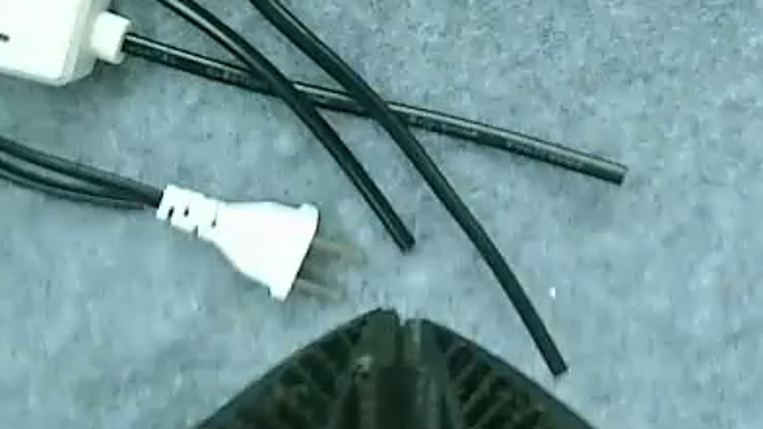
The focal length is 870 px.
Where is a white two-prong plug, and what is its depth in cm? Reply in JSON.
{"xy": [266, 237], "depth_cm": 22.6}
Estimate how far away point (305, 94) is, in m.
0.23
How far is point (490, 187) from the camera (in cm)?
23.2
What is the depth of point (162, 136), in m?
0.23
